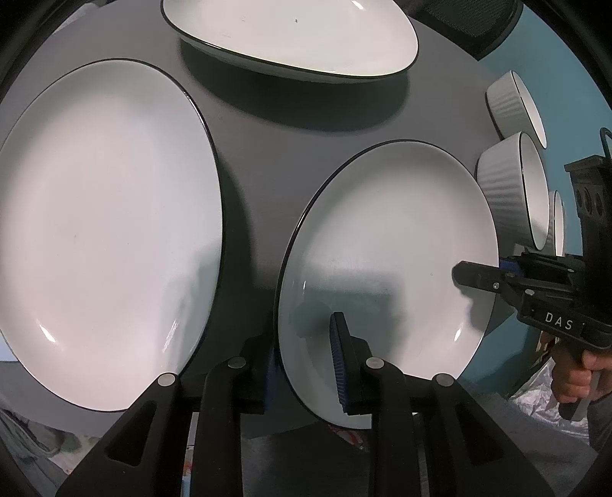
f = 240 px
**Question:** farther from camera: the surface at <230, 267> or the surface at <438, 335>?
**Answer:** The surface at <438, 335> is further.

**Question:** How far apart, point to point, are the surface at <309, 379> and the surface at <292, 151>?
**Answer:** Looks like 11.8cm.

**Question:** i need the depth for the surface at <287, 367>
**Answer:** Approximately 10.0cm.

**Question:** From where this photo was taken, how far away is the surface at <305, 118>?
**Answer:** Around 11.4cm.

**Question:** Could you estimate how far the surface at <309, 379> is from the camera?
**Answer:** Depth: 10.8cm.

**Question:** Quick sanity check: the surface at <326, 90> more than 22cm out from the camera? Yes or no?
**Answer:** No

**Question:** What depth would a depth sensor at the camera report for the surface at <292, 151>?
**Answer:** It's 11.5cm away.

